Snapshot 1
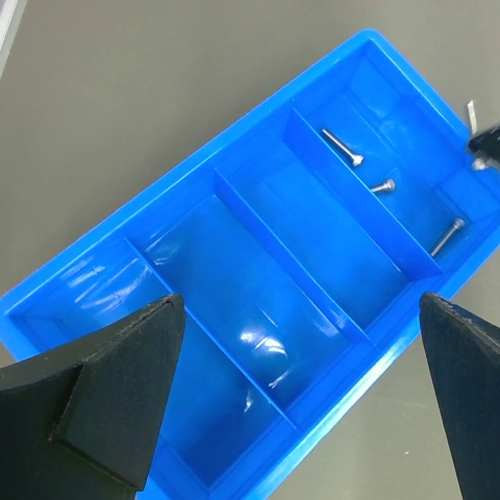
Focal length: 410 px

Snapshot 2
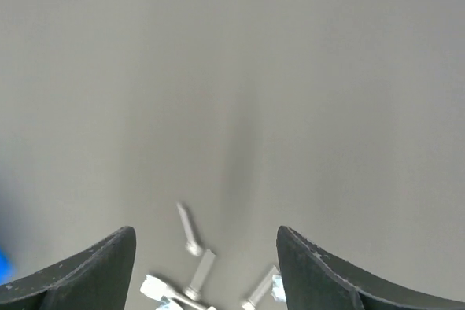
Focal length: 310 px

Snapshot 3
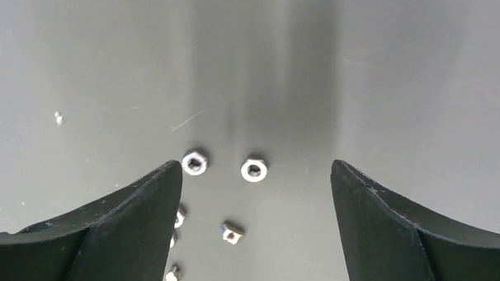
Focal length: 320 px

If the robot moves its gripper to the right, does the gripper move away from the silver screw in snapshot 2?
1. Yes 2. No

1.

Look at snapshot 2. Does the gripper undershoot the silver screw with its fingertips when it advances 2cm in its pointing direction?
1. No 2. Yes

2.

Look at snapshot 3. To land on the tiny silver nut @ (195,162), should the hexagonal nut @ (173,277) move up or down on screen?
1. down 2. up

2.

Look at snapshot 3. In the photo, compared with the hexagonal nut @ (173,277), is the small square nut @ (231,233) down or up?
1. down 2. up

2.

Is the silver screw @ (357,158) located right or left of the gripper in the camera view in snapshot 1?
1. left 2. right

2.

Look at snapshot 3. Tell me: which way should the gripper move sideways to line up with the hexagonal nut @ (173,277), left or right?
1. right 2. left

2.

